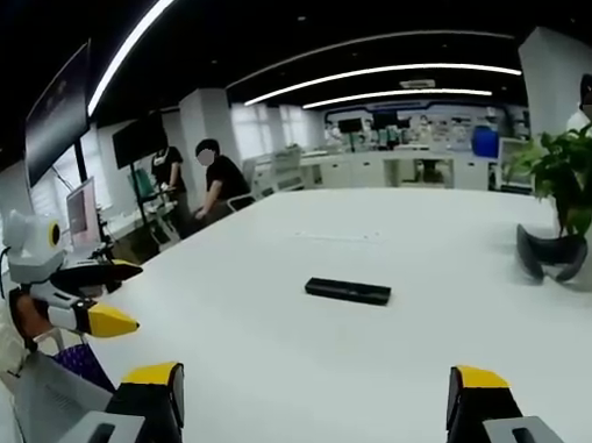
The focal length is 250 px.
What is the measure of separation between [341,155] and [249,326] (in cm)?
255.6

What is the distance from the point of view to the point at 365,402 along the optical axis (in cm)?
19.9

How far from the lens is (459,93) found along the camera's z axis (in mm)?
3800

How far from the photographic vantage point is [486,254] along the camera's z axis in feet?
1.322

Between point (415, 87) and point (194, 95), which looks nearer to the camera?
point (194, 95)

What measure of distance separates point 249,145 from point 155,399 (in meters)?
4.670

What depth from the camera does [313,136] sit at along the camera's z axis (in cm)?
528.1

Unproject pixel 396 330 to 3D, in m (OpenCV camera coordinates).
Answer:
(0.136, 0.148, 0.290)

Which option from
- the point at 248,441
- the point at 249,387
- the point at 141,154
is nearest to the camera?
the point at 248,441

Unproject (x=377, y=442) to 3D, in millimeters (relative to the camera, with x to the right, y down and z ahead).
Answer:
(73, 206, 150)

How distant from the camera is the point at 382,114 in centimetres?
451.4

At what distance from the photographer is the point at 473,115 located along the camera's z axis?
3738mm

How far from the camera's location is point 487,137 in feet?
6.531

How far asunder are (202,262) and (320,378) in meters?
0.499

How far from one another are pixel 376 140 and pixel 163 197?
3997mm

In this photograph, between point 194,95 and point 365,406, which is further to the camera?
point 194,95

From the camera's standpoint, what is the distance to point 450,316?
283 millimetres

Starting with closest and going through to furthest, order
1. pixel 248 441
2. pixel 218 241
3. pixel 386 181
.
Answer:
pixel 248 441
pixel 218 241
pixel 386 181

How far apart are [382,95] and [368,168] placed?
3.279 m

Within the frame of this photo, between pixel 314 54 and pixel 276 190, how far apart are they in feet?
8.098

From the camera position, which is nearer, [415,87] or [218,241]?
[218,241]

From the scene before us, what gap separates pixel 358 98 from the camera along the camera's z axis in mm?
4868

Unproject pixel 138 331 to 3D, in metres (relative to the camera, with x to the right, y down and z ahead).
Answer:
(-0.320, 0.208, 0.380)
